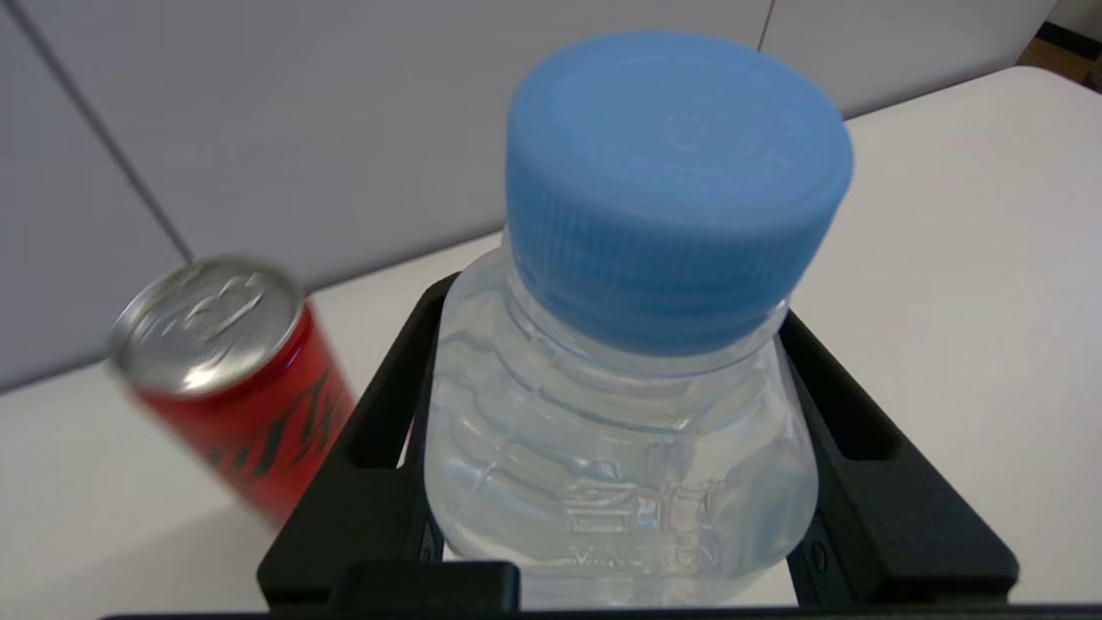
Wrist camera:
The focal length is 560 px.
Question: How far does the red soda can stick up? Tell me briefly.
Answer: Its top is 15.0cm up.

